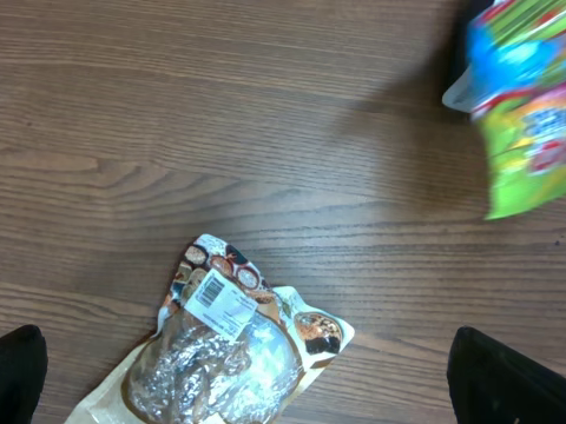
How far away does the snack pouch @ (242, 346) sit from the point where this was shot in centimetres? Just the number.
30.2
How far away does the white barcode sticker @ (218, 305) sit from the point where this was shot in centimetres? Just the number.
30.6
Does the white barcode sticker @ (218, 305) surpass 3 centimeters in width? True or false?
true
